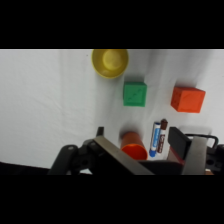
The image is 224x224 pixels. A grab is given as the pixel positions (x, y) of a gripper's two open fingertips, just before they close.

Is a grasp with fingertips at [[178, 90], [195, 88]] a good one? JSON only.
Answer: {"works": false, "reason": "too_narrow"}

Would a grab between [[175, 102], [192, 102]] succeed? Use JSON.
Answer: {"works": false, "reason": "too_narrow"}

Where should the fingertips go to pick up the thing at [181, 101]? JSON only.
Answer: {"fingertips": [[175, 111], [194, 84]]}

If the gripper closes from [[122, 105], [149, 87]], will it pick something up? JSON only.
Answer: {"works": true}

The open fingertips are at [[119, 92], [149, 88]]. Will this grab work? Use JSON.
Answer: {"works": true}

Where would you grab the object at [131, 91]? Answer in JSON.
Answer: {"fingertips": [[119, 93], [148, 94]]}

